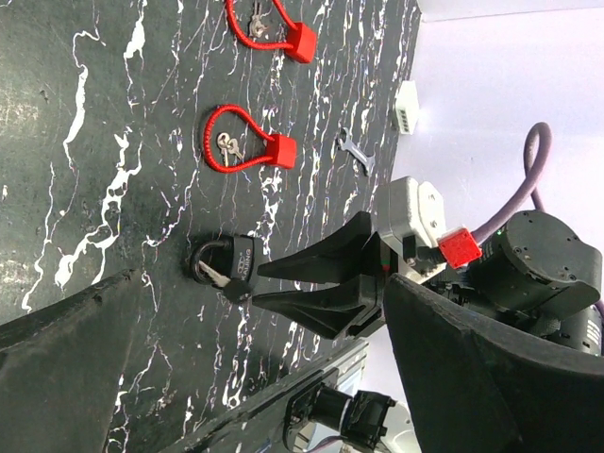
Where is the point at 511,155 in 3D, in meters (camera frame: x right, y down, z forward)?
(0.422, -0.144, 0.860)

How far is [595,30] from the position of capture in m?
0.81

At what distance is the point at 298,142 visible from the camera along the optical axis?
508 millimetres

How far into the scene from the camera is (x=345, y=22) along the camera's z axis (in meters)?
0.57

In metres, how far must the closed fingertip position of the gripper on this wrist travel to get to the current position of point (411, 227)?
0.12

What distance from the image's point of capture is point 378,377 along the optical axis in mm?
969

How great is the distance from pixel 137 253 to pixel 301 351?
39.7cm

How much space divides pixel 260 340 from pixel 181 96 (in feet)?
1.03

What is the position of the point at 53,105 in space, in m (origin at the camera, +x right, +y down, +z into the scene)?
(-0.146, -0.072, 0.228)

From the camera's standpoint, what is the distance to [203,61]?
0.33 m

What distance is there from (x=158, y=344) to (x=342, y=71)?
443mm

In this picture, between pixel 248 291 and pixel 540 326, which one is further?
pixel 248 291

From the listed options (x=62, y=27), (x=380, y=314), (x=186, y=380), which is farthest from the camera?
(x=186, y=380)

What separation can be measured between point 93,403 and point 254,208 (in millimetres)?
345

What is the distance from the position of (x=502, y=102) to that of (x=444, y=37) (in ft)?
0.64

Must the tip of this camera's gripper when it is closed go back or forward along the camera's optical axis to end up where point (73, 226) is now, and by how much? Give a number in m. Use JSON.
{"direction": "forward", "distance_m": 0.104}

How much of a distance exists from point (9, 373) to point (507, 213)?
287mm

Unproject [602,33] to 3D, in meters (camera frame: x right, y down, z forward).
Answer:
(0.556, -0.358, 0.803)

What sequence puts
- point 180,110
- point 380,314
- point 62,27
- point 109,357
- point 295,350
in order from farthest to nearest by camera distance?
1. point 295,350
2. point 180,110
3. point 380,314
4. point 62,27
5. point 109,357

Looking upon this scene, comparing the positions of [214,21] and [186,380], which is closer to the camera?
[214,21]

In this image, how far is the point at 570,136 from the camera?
2.688ft

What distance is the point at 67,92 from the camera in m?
0.23

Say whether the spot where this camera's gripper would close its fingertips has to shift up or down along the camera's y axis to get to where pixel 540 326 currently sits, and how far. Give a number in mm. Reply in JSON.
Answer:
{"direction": "down", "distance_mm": 52}

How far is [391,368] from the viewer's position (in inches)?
37.75

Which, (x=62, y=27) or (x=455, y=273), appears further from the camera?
(x=455, y=273)

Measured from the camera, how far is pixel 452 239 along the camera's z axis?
0.818 ft

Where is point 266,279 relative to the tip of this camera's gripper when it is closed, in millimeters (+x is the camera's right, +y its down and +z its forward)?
(-28, 46, 346)
